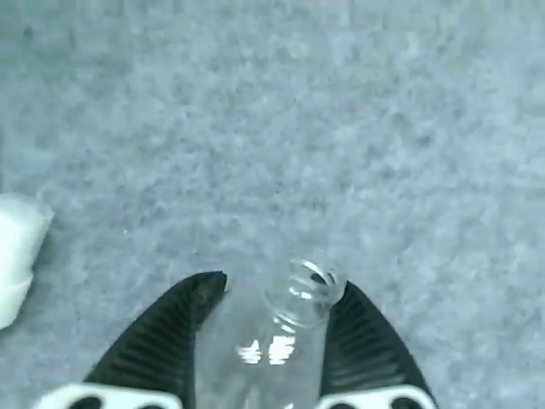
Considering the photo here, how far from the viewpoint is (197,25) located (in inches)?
4.78

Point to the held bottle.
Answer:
(286,344)

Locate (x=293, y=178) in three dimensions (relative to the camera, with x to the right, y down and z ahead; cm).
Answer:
(0.4, -0.9, 13.3)

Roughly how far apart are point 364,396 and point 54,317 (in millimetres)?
118

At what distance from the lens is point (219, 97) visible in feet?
0.414

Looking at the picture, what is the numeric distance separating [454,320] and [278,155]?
3.63 inches

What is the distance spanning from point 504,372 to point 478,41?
12.6 cm

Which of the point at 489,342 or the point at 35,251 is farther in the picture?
the point at 489,342

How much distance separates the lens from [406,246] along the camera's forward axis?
0.140 m

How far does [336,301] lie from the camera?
4.29 inches

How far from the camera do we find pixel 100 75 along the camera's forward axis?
124mm

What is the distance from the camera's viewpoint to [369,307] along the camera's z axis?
103mm

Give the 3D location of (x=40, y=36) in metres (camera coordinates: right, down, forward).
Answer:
(-0.076, -0.053, 0.121)

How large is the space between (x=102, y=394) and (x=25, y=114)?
0.097m

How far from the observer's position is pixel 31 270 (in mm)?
135

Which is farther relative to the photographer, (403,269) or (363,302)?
(403,269)

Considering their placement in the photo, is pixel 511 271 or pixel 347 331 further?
pixel 511 271

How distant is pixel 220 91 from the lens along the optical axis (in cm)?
12.6
